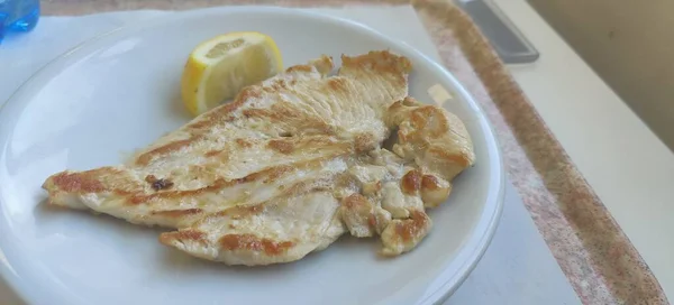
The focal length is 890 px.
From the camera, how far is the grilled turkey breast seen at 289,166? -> approx. 388 mm
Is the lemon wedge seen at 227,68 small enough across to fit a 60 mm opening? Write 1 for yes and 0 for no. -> 1
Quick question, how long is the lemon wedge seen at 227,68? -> approx. 54 mm
